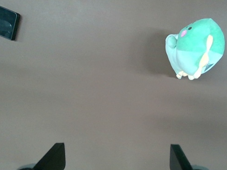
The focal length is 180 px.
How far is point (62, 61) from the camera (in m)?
0.568
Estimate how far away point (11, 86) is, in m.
0.592
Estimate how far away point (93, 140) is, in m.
0.616
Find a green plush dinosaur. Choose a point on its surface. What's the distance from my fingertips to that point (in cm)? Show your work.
Where the fingertips would meet: at (119, 148), depth ≈ 16.4 cm
Green plush dinosaur: at (196, 48), depth ≈ 37.7 cm
Forward = object depth - fingertip depth = 37.7 - 16.4 = 21.3 cm
Right of the fingertips ≈ 14.8 cm
Down from the fingertips ≈ -13.3 cm
Distance = √(forward² + right² + down²) = √(21.3² + 14.8² + (-13.3)²) = 29.1 cm
